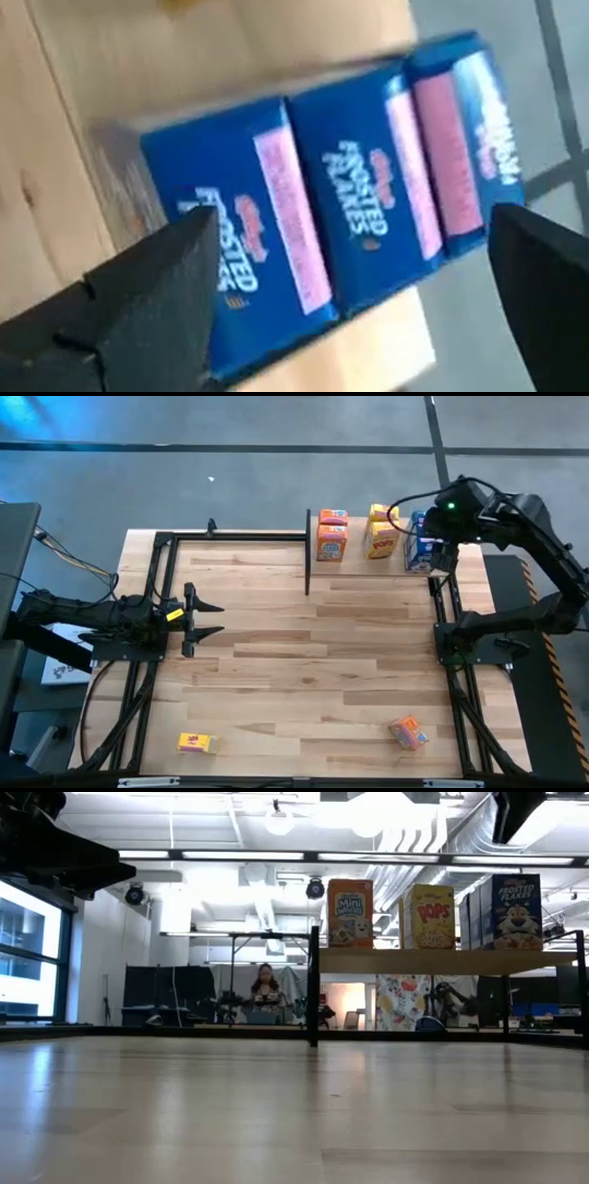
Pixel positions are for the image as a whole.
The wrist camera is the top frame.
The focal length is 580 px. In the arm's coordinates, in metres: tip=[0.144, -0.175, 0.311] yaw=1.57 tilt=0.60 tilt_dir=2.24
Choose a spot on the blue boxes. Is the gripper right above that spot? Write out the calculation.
Blue boxes: at (348, 208)
Going straight down, the gripper lands at: (243, 193)
Offset right in the picture ≈ 0.034 m
Offset up in the picture ≈ -0.006 m
Picture right, in the arm's axes = (cos(yaw), sin(yaw)) = (cos(1.57), sin(1.57)) = (0.001, 1.000)
Picture up, in the arm's axes = (-sin(yaw), cos(yaw)) = (-1.000, 0.001)
Move = offset right × picture right + offset up × picture up = 0.034 × (0.001, 1.000) + (-0.006) × (-1.000, 0.001) = (0.006, 0.034) m
Target = tip + move = (0.144, -0.175) + (0.006, 0.034) = (0.150, -0.141) m
Distance to move = √(0.006² + 0.034²) = 0.035 m
Lined up (within 0.02 m)? 0.035 ≥ 0.02, so no
